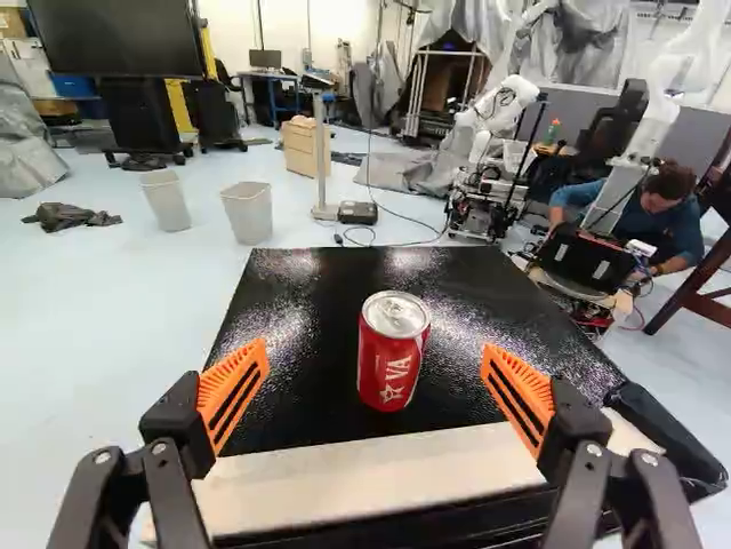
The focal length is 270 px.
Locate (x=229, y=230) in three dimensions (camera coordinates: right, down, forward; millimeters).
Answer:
(-1182, -453, 2175)

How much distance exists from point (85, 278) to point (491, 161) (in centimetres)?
288.5

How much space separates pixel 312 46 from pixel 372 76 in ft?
4.798

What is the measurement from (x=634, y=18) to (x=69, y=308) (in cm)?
527.7

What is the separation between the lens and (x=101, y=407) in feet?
3.271

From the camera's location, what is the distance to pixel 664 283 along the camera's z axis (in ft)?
6.862

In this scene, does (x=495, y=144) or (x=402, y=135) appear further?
(x=402, y=135)

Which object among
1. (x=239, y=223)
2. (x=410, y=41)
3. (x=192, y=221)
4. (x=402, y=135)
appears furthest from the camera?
(x=410, y=41)

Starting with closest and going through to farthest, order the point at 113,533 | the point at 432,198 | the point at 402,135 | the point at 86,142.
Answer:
the point at 113,533 < the point at 432,198 < the point at 86,142 < the point at 402,135

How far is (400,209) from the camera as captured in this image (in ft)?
9.137

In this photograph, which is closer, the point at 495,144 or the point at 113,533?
the point at 113,533

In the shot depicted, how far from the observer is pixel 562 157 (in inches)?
88.20

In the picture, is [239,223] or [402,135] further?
[402,135]

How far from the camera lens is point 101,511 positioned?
0.081 metres

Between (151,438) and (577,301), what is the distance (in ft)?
5.246

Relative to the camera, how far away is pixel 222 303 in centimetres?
151.2

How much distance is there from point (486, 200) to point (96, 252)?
276.8 centimetres

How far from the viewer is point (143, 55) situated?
2.518m

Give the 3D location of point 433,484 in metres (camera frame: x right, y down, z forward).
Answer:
(0.045, 0.156, 0.214)

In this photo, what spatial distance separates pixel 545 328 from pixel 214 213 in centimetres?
271.5

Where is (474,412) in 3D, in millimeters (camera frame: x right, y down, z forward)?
(96, 123, 267)

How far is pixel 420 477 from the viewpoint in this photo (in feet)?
0.715

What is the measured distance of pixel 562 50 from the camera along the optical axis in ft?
10.356
